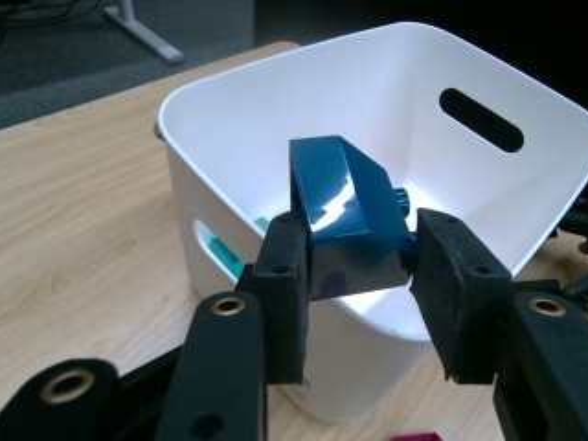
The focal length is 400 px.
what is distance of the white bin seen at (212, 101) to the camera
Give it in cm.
23.0 cm

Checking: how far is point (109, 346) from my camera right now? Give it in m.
0.268 m

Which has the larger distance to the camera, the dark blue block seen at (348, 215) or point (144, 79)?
Point (144, 79)

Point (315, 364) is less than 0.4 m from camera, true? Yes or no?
Yes

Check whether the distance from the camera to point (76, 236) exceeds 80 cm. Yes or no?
No

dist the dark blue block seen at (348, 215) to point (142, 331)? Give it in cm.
22.5 cm

